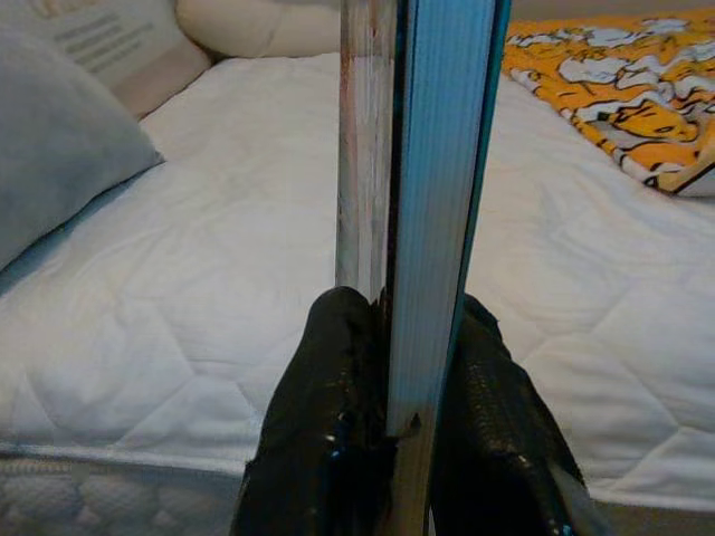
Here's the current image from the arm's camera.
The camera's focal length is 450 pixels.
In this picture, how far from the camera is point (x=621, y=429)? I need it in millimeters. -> 347 mm
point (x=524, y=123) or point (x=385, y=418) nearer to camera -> point (x=385, y=418)
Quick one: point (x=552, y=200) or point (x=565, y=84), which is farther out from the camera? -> point (x=565, y=84)
